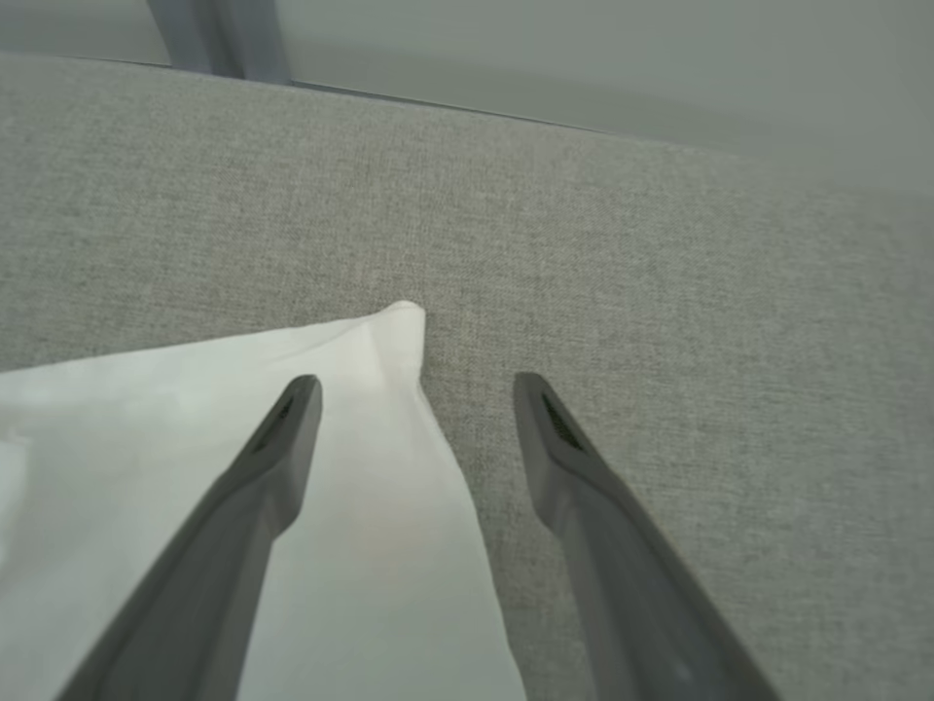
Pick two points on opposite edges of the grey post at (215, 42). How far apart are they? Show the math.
Actual size ≈ 11.4 cm
Endpoints: (164, 42), (283, 42)
Apparent size = 283 − 164 = 119 px
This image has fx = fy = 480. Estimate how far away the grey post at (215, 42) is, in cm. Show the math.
Distance from the camera = focal length × actual size ÷ apparent size = 480 × 11.4 ÷ 119 = 46.0 cm
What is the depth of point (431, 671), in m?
0.111
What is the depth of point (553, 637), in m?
0.115
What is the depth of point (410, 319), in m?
0.135
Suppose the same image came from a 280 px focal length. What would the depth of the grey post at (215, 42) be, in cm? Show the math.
Distance from the camera = focal length × actual size ÷ apparent size = 280 × 11.4 ÷ 119 = 26.8 cm
